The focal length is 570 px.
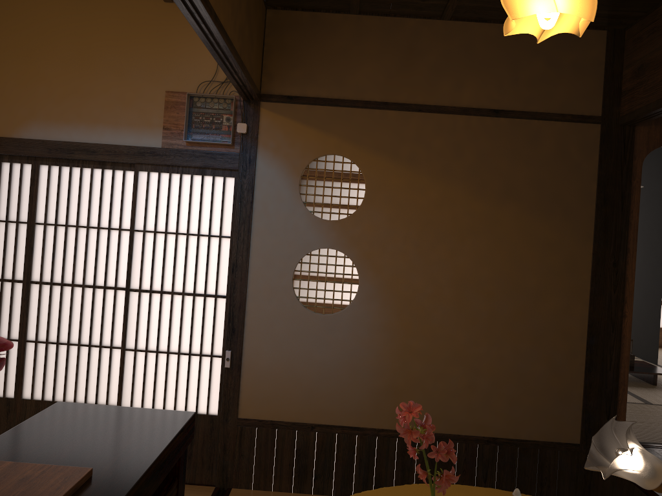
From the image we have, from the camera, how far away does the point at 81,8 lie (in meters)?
3.65

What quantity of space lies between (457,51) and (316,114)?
3.19 ft

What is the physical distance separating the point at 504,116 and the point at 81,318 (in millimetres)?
2981

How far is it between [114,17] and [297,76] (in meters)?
1.23

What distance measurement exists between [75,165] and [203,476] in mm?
2145

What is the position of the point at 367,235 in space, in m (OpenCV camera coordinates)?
(0.23, 0.03, 3.61)

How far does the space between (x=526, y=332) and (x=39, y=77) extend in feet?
11.4

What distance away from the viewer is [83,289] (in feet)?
12.1

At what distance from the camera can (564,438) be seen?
11.7ft

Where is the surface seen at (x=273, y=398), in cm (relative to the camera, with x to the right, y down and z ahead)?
(-36, 105, 360)

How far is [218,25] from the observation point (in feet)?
7.82

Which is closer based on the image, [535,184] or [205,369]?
[535,184]

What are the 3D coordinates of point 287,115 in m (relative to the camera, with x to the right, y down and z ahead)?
(-0.28, -0.73, 3.62)

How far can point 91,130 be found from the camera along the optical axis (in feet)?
12.0

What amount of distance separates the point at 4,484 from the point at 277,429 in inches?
94.4

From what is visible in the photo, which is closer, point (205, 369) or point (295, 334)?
point (295, 334)

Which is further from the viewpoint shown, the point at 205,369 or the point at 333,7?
the point at 205,369

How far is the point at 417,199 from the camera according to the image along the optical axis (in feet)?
11.8

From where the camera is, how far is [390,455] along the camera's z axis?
358 centimetres

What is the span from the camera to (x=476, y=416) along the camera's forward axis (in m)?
3.58

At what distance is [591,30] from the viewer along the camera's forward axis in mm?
3597
